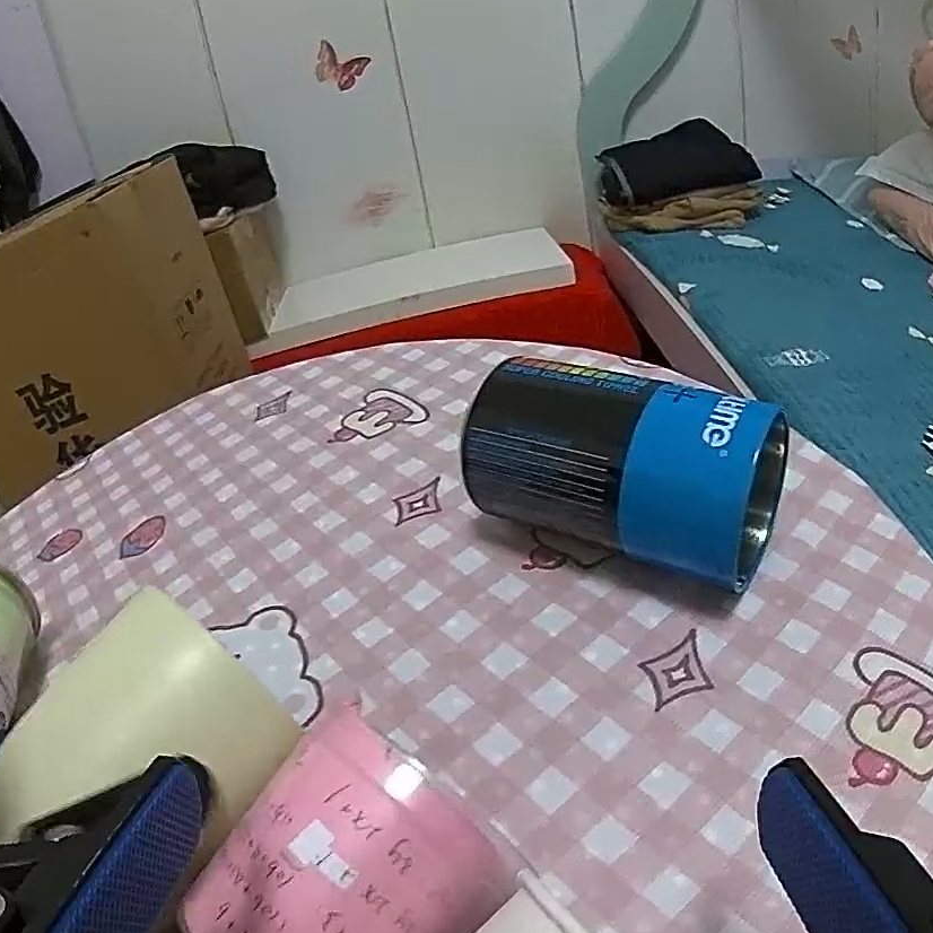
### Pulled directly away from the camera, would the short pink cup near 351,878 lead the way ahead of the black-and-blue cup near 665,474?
no

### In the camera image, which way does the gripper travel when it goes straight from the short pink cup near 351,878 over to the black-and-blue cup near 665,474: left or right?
right

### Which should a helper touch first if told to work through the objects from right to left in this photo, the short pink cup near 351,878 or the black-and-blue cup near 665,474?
the black-and-blue cup

